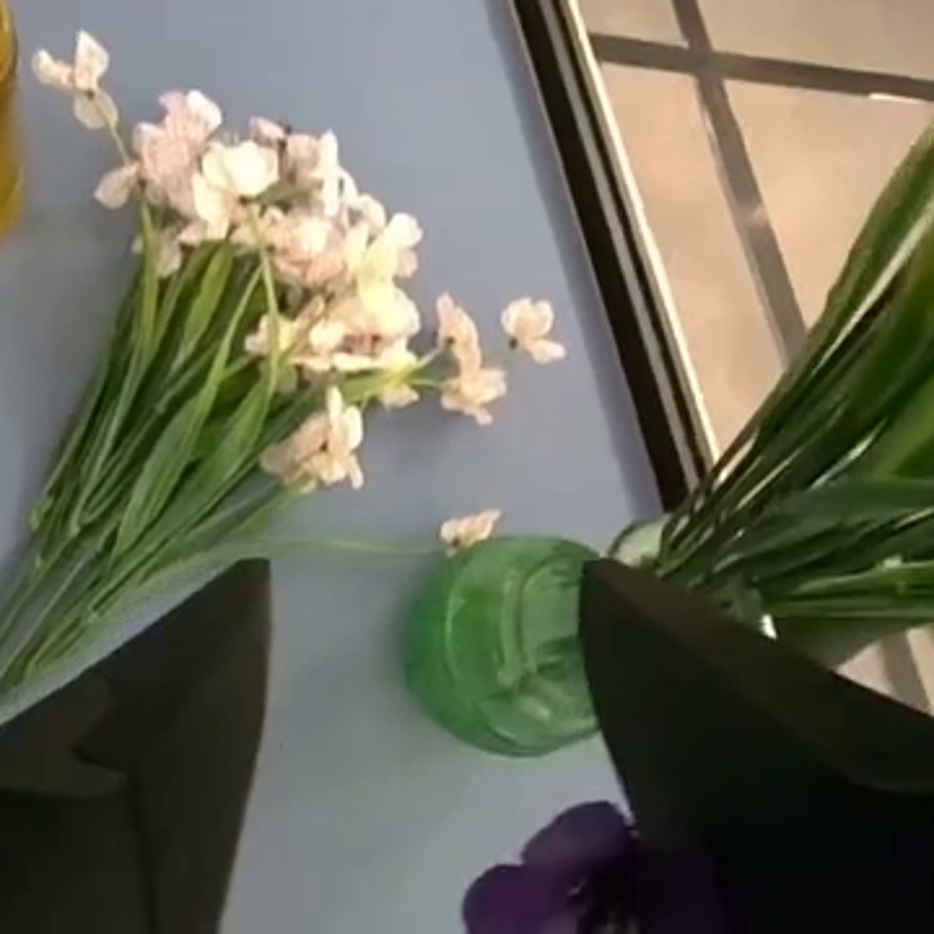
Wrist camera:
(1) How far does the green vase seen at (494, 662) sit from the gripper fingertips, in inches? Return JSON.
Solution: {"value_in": 6.1}
